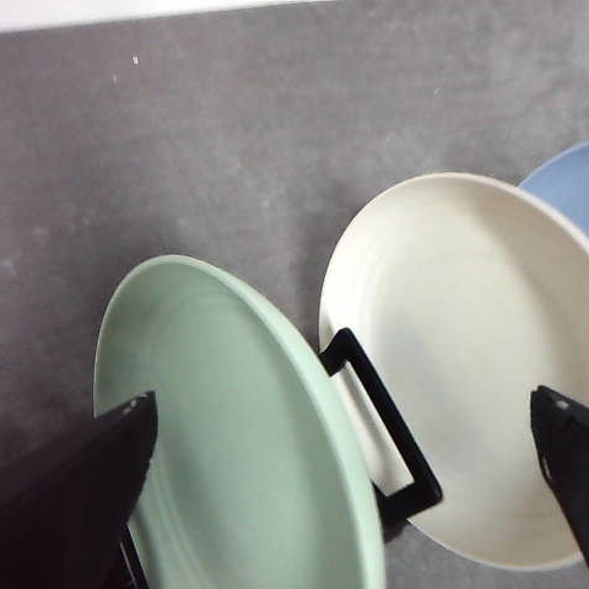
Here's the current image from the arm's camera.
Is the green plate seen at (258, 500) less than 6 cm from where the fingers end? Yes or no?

no

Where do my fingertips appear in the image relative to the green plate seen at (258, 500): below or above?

above

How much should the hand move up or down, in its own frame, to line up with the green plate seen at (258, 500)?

down by 9.6 cm

